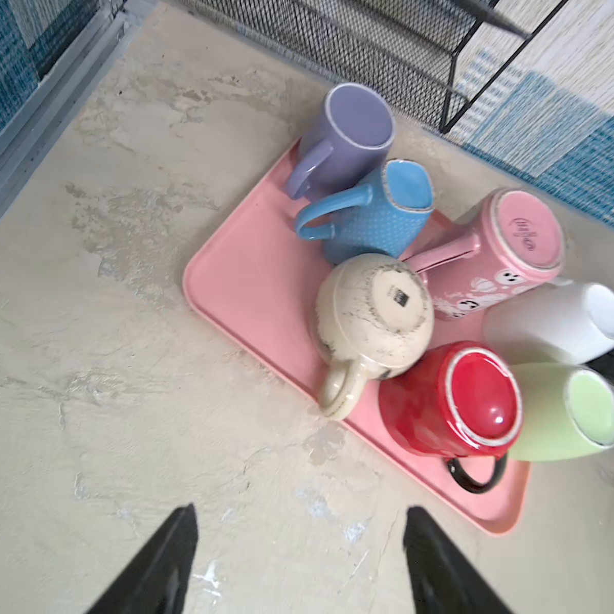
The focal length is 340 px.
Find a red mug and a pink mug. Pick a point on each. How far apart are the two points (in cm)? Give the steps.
Red mug: at (451, 403), depth ≈ 25.6 cm
Pink mug: at (499, 257), depth ≈ 28.4 cm
Difference in the image plane ≈ 11.8 cm
Depth difference = 28.4 - 25.6 = 2.8 cm
Distance = √(difference in the image plane² + depth difference²) = √(11.8² + 2.8²) = 12.1 cm
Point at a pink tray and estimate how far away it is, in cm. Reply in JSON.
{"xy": [257, 271], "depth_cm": 33.9}
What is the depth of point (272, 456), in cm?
28.9
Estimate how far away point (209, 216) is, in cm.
34.3
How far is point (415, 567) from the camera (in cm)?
8.4
